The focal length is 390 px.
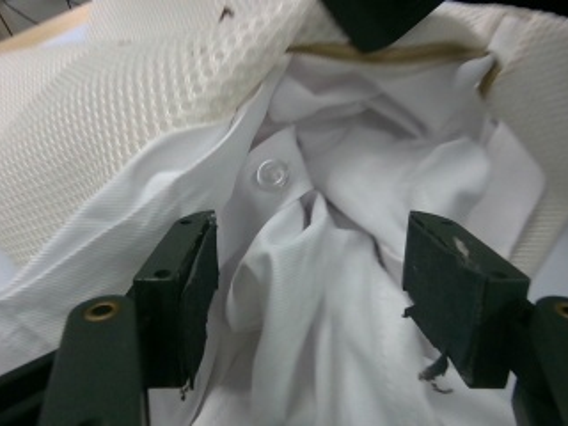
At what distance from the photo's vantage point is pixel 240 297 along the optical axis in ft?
0.37

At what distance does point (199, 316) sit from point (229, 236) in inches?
1.59

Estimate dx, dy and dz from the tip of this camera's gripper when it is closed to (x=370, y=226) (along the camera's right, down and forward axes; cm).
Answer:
(2.1, -0.3, 1.8)

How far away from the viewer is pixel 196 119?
0.328ft

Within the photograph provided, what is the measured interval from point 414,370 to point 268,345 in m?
0.04

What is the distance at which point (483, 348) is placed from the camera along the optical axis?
6.8cm

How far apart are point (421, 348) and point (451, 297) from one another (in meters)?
0.05

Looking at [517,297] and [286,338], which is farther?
[286,338]

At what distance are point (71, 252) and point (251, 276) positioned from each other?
0.150ft

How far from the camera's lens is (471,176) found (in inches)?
5.16

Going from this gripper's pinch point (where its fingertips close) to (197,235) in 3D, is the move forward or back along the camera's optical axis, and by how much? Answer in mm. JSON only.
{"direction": "back", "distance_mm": 32}

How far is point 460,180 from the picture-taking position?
0.13 meters

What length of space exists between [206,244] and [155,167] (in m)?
0.03

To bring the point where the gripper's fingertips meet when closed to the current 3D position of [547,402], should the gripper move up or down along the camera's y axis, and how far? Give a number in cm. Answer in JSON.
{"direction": "down", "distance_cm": 2.3}

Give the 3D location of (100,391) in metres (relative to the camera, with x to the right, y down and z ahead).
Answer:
(-0.023, 0.022, 0.048)

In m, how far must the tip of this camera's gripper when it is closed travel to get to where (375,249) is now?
0.03

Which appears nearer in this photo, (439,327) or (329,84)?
(439,327)

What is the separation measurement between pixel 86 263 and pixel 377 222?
0.291ft

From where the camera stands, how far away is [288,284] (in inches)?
4.20

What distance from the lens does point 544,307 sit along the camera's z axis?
0.207 feet

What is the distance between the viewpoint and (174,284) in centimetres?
6.6

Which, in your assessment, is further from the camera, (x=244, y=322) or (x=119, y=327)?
(x=244, y=322)

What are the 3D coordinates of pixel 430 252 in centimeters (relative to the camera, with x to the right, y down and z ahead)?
(3.1, 0.9, 8.3)

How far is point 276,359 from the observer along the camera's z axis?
107 millimetres

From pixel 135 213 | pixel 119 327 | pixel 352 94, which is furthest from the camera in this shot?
pixel 352 94

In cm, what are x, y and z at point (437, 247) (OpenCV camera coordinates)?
(3.2, 0.7, 8.0)

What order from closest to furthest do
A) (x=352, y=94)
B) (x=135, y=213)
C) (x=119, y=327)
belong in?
(x=119, y=327) < (x=135, y=213) < (x=352, y=94)
